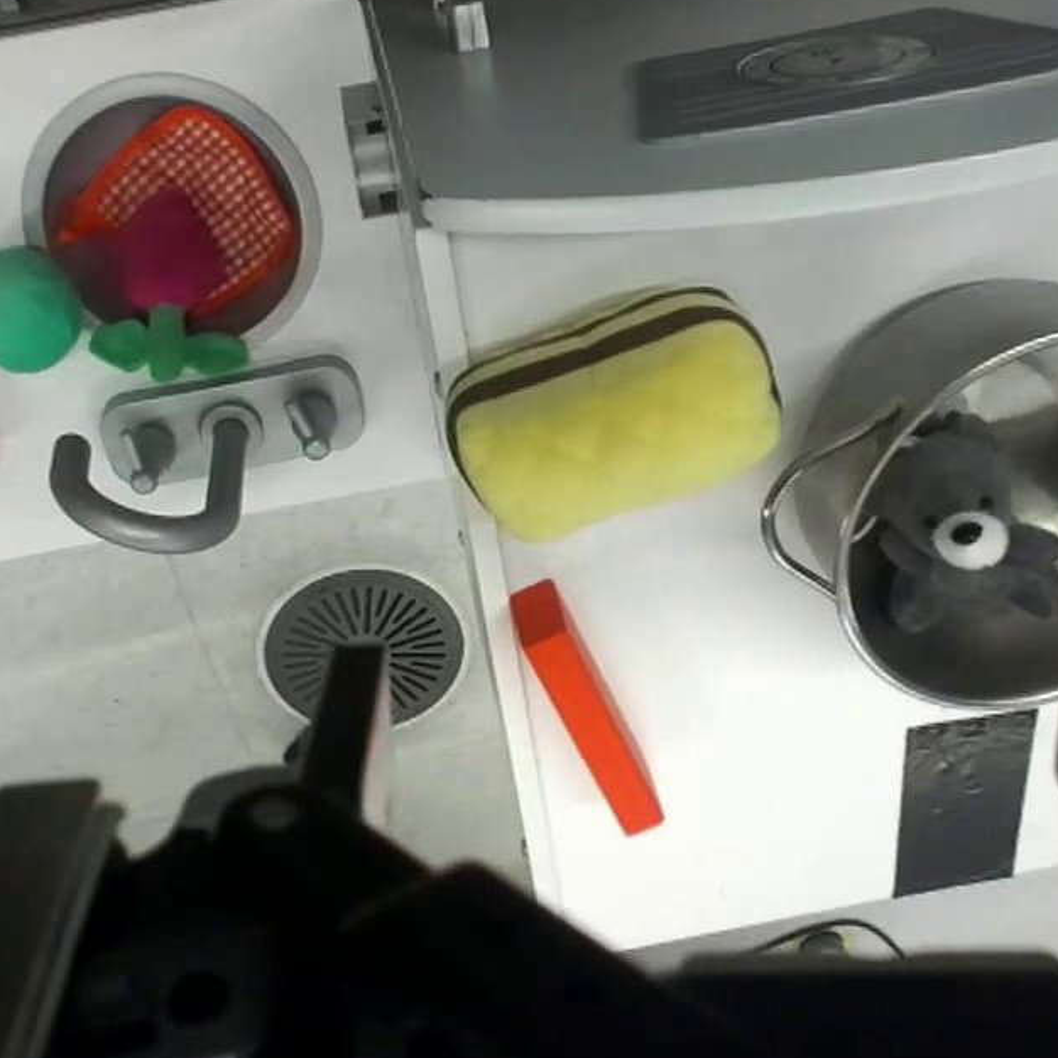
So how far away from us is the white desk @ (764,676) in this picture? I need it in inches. 17 inches
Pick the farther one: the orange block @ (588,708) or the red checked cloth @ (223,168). The red checked cloth
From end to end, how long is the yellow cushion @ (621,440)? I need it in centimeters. 8 centimeters
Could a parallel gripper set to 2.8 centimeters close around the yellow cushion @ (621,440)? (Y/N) N
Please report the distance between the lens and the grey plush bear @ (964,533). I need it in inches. 14 inches
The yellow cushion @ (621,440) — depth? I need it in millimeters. 315 millimeters
